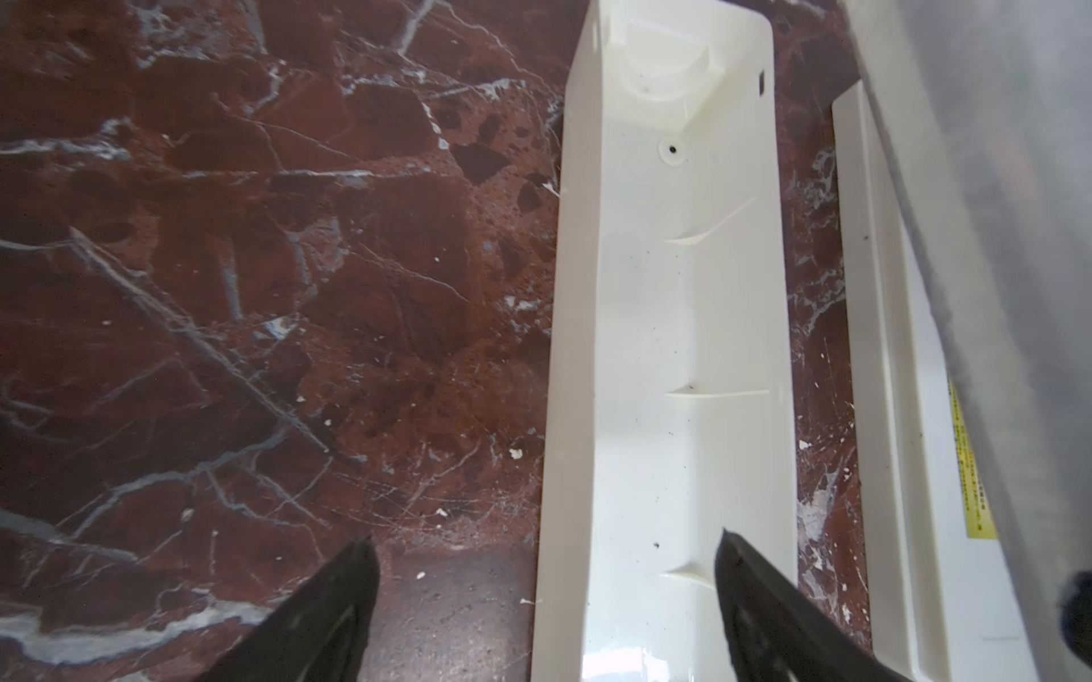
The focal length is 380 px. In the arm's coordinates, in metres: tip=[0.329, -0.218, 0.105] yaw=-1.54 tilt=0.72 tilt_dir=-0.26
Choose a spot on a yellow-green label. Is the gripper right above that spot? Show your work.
Yellow-green label: at (976, 507)
Going straight down, the gripper lands at: (496, 494)
Gap right in the image ≈ 0.256 m
Gap up in the image ≈ -0.012 m
Image right, in the arm's axes = (cos(yaw), sin(yaw)) = (cos(-1.54), sin(-1.54)) = (0.031, -1.000)
Image up, in the arm's axes = (-sin(yaw), cos(yaw)) = (1.000, 0.031)
Move = gap right × image right + gap up × image up = 0.256 × (0.031, -1.000) + (-0.012) × (1.000, 0.031) = (-0.004, -0.256) m
New position = tip + move = (0.329, -0.218) + (-0.004, -0.256) = (0.325, -0.474) m
Distance to move = √((-0.004)² + (-0.256)²) = 0.256 m
Lined up (within 0.02 m)? 0.256 ≥ 0.02, so no
